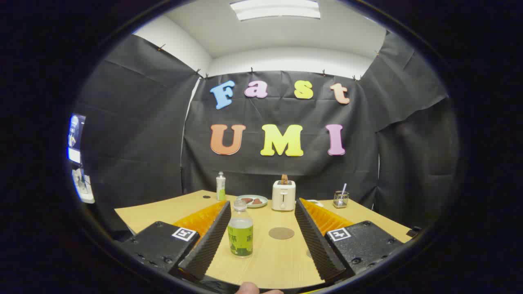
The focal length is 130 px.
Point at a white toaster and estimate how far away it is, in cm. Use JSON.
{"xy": [283, 195], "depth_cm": 61.2}
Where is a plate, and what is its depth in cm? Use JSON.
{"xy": [252, 201], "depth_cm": 75.3}
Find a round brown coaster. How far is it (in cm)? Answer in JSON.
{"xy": [281, 233], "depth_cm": 37.2}
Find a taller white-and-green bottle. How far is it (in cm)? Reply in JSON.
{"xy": [220, 185], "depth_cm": 73.0}
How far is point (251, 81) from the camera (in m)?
1.140
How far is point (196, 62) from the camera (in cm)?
116.1
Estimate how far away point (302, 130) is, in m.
0.991
